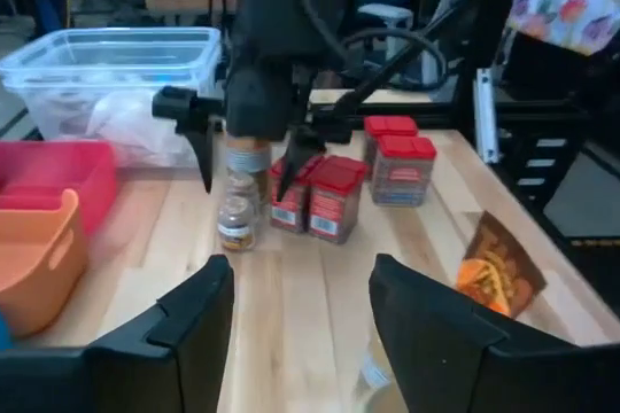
<question>What side-to-side motion aligns the claw with the orange tray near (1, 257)?</question>
<answer>0.313m left.</answer>
<question>Determine if the end effector, advanced 0.7m along its pointing direction, would still be short of the orange tray.</question>
<answer>No.</answer>
